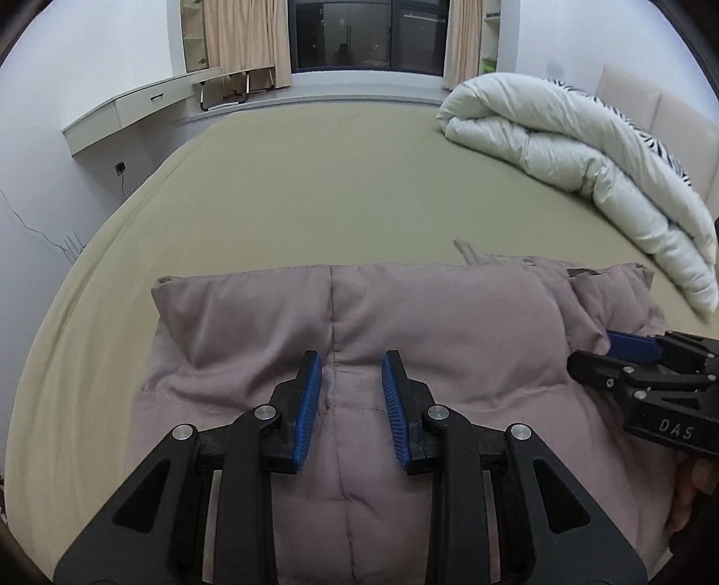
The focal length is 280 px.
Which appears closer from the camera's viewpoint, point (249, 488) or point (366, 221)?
point (249, 488)

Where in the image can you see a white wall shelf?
(134, 112)

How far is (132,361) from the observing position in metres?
0.237

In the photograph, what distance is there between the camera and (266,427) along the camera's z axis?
7.4 centimetres

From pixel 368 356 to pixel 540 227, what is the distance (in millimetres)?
495

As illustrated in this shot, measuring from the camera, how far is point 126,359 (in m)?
0.237

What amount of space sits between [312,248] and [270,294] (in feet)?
0.751

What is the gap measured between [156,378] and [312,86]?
285.1cm

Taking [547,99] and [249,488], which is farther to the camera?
[547,99]

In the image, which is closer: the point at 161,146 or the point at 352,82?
the point at 161,146

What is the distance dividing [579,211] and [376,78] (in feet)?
8.175

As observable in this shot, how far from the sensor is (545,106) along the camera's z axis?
491mm

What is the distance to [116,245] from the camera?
394 mm

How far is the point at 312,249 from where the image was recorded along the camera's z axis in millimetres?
364

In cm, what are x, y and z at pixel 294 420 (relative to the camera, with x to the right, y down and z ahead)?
(-1.8, 3.9, 7.8)

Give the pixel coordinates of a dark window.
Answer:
(369, 32)

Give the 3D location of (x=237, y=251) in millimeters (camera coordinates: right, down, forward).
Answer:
(-161, -60, 364)

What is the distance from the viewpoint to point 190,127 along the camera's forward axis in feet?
5.425

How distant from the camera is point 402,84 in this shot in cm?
214.4

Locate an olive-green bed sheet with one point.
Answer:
[314,189]
